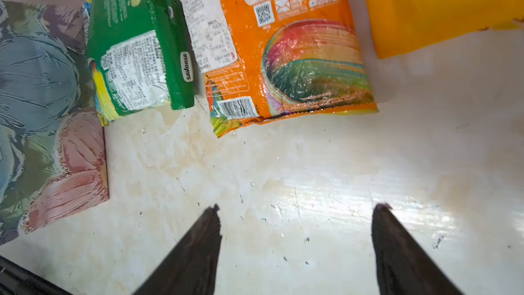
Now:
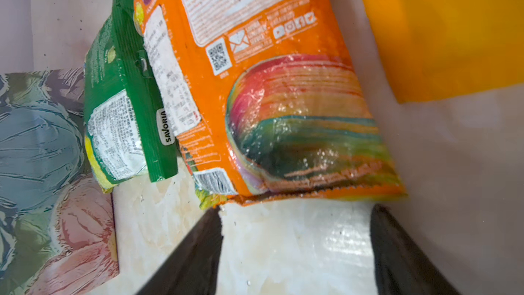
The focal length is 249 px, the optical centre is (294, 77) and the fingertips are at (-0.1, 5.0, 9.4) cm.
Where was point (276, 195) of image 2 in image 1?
[291, 114]
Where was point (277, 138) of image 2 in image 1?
[301, 73]
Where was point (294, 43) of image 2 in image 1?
[322, 12]
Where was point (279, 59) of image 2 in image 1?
[311, 21]
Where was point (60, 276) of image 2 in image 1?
[59, 194]
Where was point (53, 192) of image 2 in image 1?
[55, 119]
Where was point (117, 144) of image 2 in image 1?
[140, 78]
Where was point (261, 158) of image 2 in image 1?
[285, 87]
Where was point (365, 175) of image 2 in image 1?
[355, 99]
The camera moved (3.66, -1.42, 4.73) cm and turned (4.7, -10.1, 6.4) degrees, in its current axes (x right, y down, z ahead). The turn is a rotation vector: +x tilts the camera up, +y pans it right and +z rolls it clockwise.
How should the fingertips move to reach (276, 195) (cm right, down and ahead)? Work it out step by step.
Same point in image 1: (291, 114)
Lens distortion: small
With the camera's turn undone = (291, 114) rotated by (-4.7, 10.1, -6.4) degrees = (341, 134)
Shift in x = 341 - 276 = 65 px
Pixels from centre = 341 - 294 = 47 px
Depth = (focal length * move right - pixels from centre * move ahead) / shift = (249 * 3.66 - 47 * 4.73) / 65 = (911.34 - 222.31) / 65 = 689.03 / 65 = 10.6 cm
Right of the camera ~ -0.8 cm
Down from the camera ~ 4.7 cm
From the fingertips = (right, down, depth) - fingertips = (-0.8, 4.7, 10.6) - (-0.1, 5.0, 9.4) = (-0.7, -0.3, 1.2) cm
If I closed now, would that point be between the fingertips? maybe
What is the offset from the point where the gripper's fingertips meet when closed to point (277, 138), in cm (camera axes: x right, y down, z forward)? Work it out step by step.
Same point in image 1: (301, 73)
Lens distortion: small
With the camera's turn undone = (301, 73) rotated by (-4.7, 10.1, -6.4) degrees = (346, 90)
Shift in x = 346 - 277 = 69 px
Pixels from centre = 346 - 294 = 52 px
Depth = (focal length * move right - pixels from centre * move ahead) / shift = (249 * 3.66 - 52 * 4.73) / 69 = (911.34 - 245.96) / 69 = 665.38 / 69 = 9.6 cm
Right of the camera ~ -0.7 cm
Down from the camera ~ 2.2 cm
From the fingertips = (right, down, depth) - fingertips = (-0.7, 2.2, 9.6) - (-0.1, 5.0, 9.4) = (-0.6, -2.8, 0.2) cm
If I closed now, would that point be between the fingertips? no
